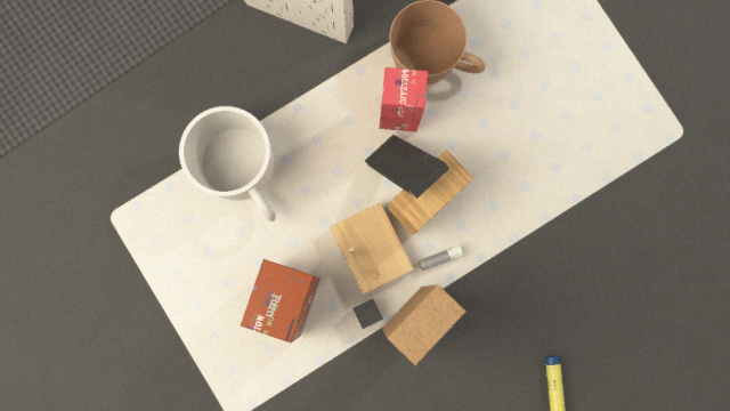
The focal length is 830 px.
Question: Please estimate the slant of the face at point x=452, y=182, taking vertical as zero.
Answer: approximately 90 deg

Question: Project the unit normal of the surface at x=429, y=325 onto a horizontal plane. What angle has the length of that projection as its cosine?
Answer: approximately 90 deg

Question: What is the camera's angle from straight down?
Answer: approximately 6 deg

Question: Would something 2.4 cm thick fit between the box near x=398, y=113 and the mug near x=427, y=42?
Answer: no

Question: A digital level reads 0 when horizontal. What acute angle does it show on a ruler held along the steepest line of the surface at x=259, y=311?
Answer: approximately 0 deg

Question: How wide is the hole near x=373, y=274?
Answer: approximately 1.3 cm

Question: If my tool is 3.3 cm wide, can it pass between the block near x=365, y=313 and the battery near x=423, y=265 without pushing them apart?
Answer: yes

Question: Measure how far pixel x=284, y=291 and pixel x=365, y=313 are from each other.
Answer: approximately 14.0 cm

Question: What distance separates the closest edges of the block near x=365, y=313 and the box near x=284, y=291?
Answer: approximately 4.6 cm

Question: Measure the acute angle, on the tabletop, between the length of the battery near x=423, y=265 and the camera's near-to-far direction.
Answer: approximately 68 deg

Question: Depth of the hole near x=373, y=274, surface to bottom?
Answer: approximately 0.5 cm

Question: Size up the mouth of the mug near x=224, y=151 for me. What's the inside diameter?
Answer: approximately 8.8 cm

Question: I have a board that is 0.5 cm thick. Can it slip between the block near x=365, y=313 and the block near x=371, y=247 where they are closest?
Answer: yes

